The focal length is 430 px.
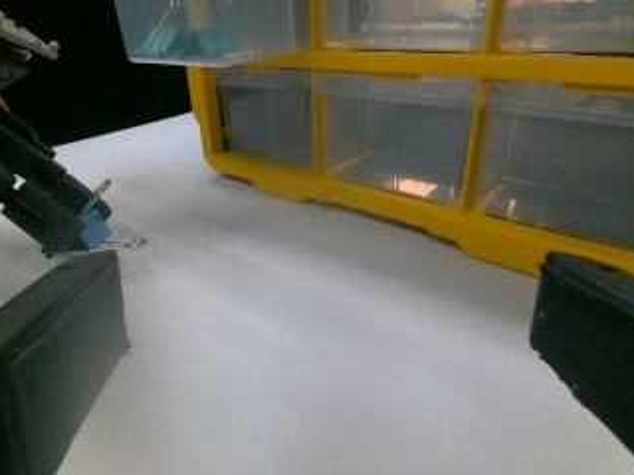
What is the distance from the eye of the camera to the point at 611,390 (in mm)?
73

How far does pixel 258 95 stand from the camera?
359 millimetres

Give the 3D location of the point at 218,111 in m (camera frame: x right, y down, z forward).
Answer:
(-0.093, -0.119, 0.400)

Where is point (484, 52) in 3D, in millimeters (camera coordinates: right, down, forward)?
(90, -101, 240)

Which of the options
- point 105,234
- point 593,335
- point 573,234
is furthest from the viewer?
point 105,234

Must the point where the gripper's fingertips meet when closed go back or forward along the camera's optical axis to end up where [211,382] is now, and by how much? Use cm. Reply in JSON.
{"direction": "forward", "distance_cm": 7.7}

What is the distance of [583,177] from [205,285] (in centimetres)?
21.9

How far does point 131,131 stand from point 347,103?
1.358 feet

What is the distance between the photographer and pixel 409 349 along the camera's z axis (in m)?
0.209

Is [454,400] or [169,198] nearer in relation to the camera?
[454,400]

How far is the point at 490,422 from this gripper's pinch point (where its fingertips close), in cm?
11.1

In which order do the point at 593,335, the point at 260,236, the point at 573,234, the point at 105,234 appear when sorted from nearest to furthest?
1. the point at 593,335
2. the point at 573,234
3. the point at 105,234
4. the point at 260,236

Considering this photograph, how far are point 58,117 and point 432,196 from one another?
0.534m

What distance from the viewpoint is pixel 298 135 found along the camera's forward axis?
0.350 metres

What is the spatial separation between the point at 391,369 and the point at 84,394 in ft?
0.484

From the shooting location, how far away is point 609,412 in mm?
75

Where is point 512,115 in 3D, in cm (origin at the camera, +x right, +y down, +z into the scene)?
(10.8, -6.8, 24.6)

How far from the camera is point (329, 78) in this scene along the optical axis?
299 mm

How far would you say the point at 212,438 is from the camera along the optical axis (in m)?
0.165

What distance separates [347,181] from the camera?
337 millimetres

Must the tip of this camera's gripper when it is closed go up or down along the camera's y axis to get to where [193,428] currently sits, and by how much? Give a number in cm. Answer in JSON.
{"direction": "down", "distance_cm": 7.0}

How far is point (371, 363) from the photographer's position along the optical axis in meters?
0.201

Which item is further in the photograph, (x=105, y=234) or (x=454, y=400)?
(x=105, y=234)

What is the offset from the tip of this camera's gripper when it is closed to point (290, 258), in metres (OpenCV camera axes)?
(-0.019, 0.007, 0.171)

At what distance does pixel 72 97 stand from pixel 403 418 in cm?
61.5

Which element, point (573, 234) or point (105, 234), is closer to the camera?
point (573, 234)

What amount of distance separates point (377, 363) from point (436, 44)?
7.32 inches
